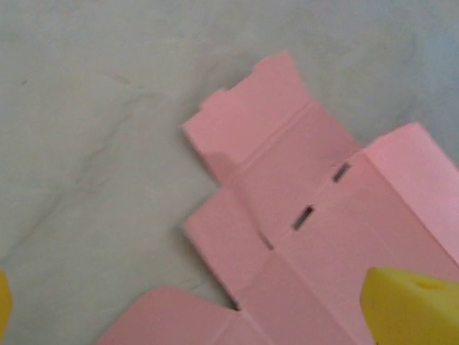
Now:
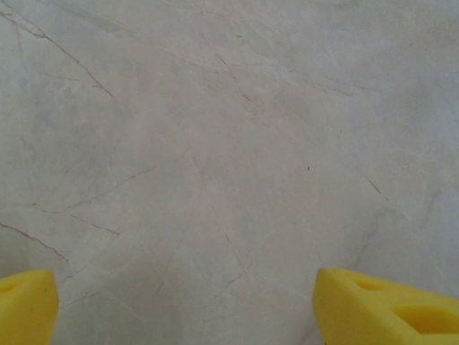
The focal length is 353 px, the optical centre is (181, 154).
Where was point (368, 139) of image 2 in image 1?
[101, 36]
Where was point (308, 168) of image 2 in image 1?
[16, 78]
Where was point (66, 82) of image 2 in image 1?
out of view
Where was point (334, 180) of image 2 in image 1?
[55, 80]
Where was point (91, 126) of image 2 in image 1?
out of view
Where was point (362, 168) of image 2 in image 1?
[96, 62]
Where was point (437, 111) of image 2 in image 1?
out of view
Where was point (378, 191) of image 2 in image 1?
[123, 77]
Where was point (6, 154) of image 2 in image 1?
out of view
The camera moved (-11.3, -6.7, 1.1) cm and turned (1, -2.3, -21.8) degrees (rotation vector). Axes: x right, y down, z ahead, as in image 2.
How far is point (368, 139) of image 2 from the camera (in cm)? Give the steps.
In image 1: (101, 36)
Lens distortion: small
Corrected for the turn = (101, 36) rotated by (-1, 2.3, 21.8) degrees = (164, 25)
Disparity in x = 164 − 368 = -204 px
Pixels from centre = 164 − 181 = -17 px
Depth = (focal length × move right − pixels from centre × move ahead) / disparity = (353 × (-11.3) − (-17) × 1.1) / (-204) = (-3988.9 − (-18.7)) / (-204) = -3970.2 / (-204) = 19.5 cm
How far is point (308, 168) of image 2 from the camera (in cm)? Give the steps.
In image 1: (16, 78)
Lens distortion: small
Corrected for the turn = (16, 78) rotated by (-1, 2.3, 21.8) degrees = (71, 33)
Disparity in x = 71 − 308 = -237 px
Pixels from centre = 71 − 181 = -110 px
Depth = (focal length × move right − pixels from centre × move ahead) / disparity = (353 × (-11.3) − (-110) × 1.1) / (-237) = (-3988.9 − (-121)) / (-237) = -3867.9 / (-237) = 16.3 cm
